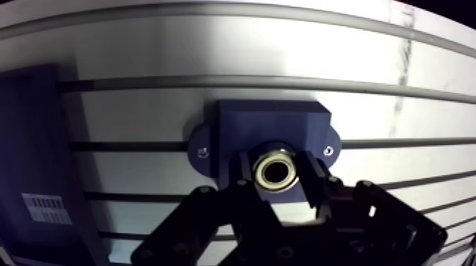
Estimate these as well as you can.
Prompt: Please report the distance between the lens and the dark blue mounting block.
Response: 0.171 meters.

